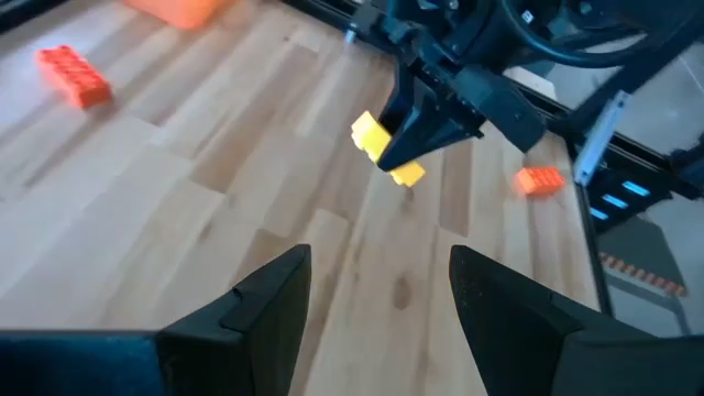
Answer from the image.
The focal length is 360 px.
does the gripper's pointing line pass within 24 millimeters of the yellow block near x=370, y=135 yes
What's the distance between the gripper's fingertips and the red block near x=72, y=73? 382 millimeters
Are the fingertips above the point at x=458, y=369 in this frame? yes
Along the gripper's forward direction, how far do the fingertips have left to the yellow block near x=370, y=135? 157 millimeters
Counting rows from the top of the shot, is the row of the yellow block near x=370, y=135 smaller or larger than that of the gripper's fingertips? smaller
